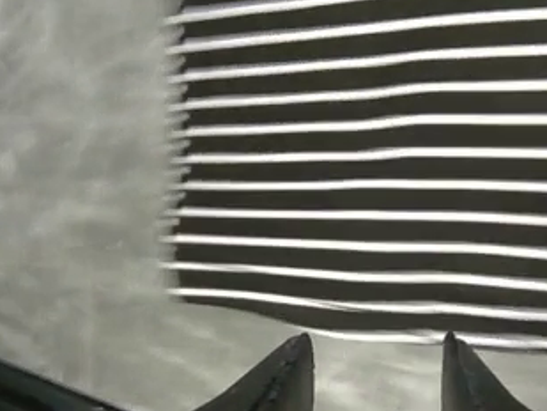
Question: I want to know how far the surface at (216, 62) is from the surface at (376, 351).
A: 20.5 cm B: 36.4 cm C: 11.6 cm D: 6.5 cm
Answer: C: 11.6 cm

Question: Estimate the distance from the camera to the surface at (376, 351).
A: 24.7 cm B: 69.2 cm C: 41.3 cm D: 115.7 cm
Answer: A: 24.7 cm

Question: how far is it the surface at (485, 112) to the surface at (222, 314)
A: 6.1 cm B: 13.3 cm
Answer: B: 13.3 cm

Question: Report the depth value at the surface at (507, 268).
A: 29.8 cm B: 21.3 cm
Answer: B: 21.3 cm

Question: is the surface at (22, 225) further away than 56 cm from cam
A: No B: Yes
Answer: A: No

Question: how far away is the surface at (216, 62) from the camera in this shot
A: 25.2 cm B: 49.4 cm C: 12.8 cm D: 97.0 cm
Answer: A: 25.2 cm

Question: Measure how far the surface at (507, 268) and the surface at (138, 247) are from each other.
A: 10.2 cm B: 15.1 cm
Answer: B: 15.1 cm

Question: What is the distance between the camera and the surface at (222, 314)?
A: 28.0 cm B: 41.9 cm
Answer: A: 28.0 cm

